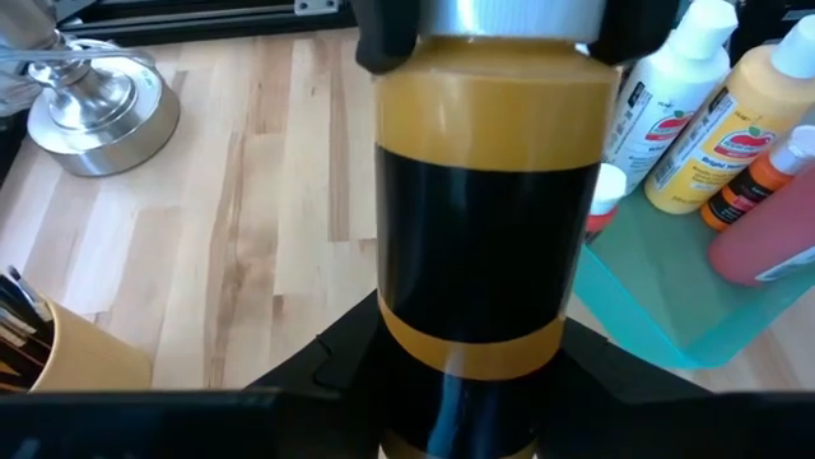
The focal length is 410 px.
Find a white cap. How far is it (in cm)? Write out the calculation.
Position in the image: (609, 189)
Edge pixels: (604, 214), (616, 165)
Size in the image = sqrt((616 - 604)^2 + (214 - 165)^2) = 50 px
Real size: about 3.1 cm
Depth = focal length * real size / size in the image = 410 * 3.1 / 50 = 25.4 cm
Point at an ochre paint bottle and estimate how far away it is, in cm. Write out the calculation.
Position in the image: (762, 101)
Edge pixels: (714, 94), (772, 142)
Size in the image = sqrt((772 - 714)^2 + (142 - 94)^2) = 75 px
Real size: about 4.8 cm
Depth = focal length * real size / size in the image = 410 * 4.8 / 75 = 26.2 cm
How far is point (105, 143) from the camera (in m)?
0.375
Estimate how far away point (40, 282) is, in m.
0.346
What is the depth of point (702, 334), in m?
0.309
